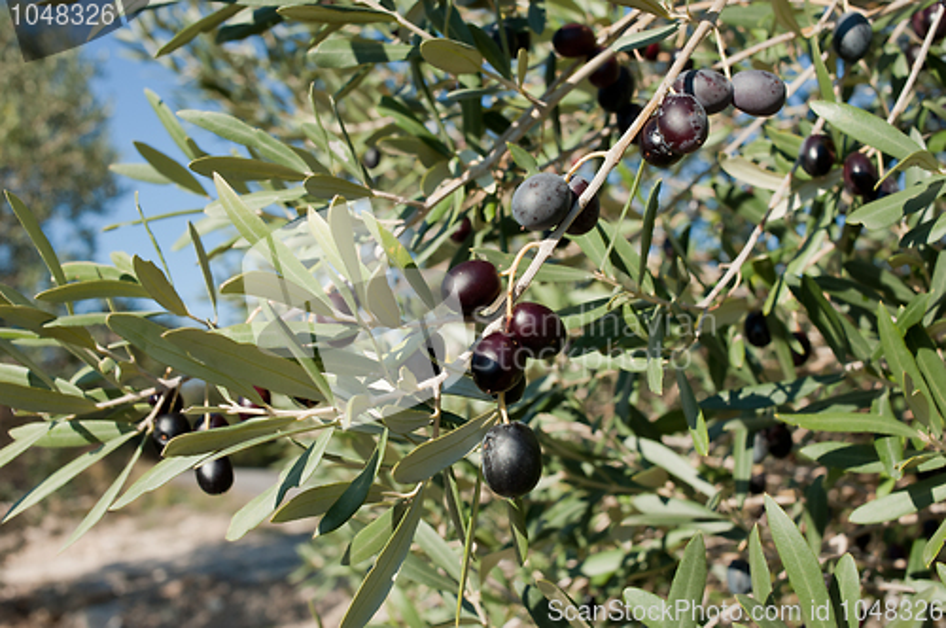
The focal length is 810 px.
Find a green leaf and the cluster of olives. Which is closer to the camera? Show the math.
Green leaf: pixel (245, 362), depth ≈ 22.1 cm
Cluster of olives: pixel (176, 426), depth ≈ 29.6 cm
Compare the depths: 22.1 < 29.6
Closer: green leaf
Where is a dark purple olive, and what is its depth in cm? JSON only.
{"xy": [511, 460], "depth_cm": 22.6}
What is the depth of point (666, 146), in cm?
24.1
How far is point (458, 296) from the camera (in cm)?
23.2
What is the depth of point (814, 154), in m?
0.326
